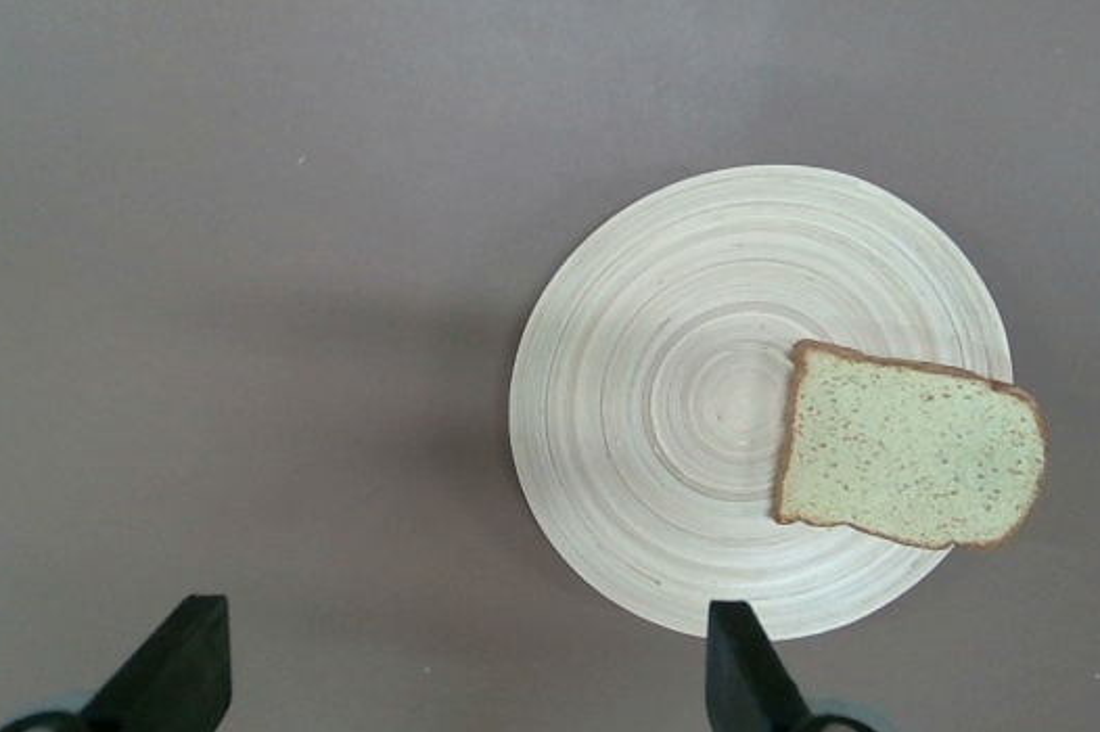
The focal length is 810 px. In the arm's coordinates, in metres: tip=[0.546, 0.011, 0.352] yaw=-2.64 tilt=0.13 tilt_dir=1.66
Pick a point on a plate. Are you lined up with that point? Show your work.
Plate: pixel (684, 404)
Where the gripper would land: (537, 286)
Gap right in the picture: about 0.093 m
Gap up in the picture: about -0.075 m
Picture right, in the arm's axes = (cos(yaw), sin(yaw)) = (cos(-2.64), sin(-2.64)) = (-0.877, -0.481)
Picture up, in the arm's axes = (-sin(yaw), cos(yaw)) = (0.481, -0.877)
Move = gap right * picture right + gap up * picture up = 0.093 * (-0.877, -0.481) + (-0.075) * (0.481, -0.877) = (-0.118, 0.021) m
New position = tip + move = (0.546, 0.011) + (-0.118, 0.021) = (0.428, 0.032) m
Length of the move = sqrt((-0.118)^2 + 0.021^2) = 0.120 m
Lined up (within 0.02 m)? 0.120 >= 0.02, so no
